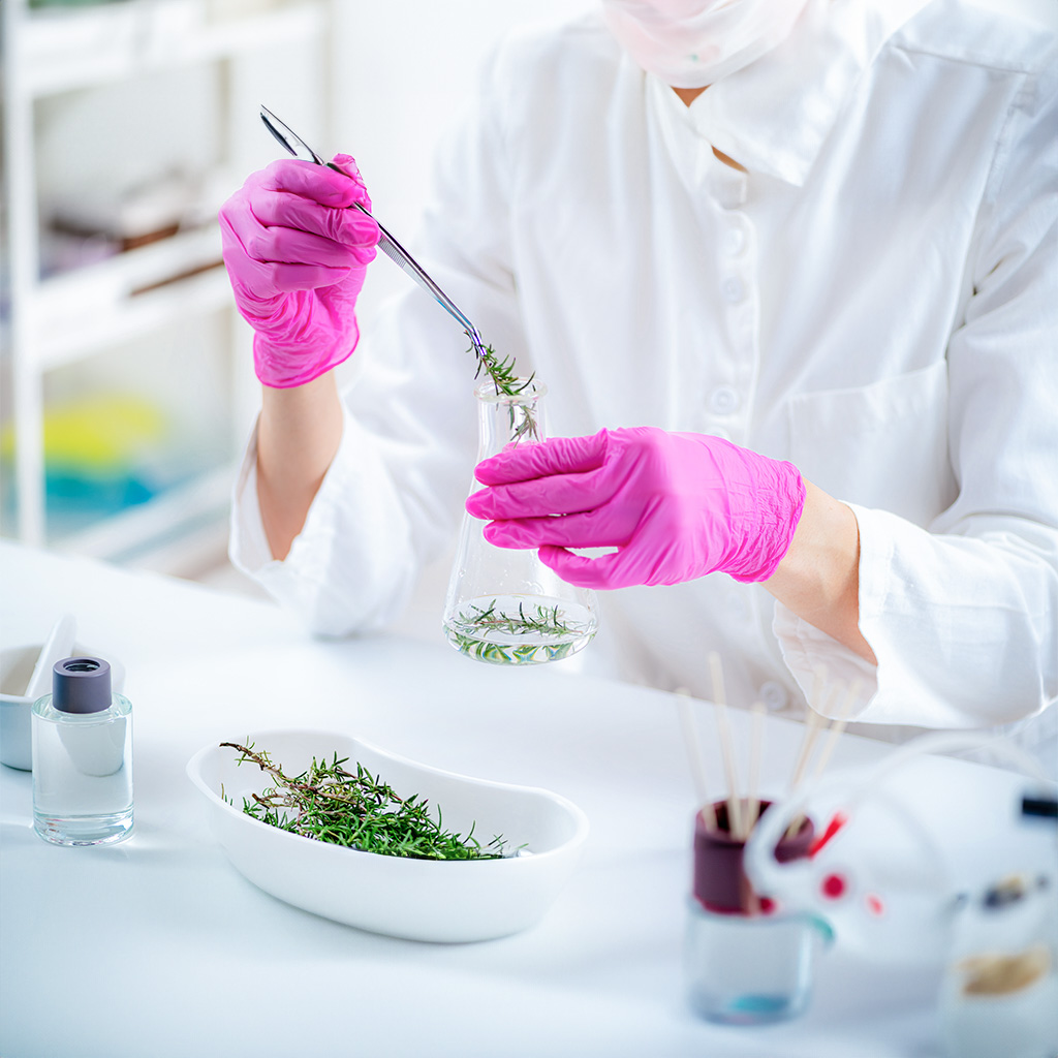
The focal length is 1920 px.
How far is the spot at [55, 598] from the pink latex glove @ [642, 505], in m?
0.57
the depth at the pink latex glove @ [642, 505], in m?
1.16
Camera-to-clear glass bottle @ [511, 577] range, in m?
1.22
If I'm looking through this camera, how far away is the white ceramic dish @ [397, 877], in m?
1.05
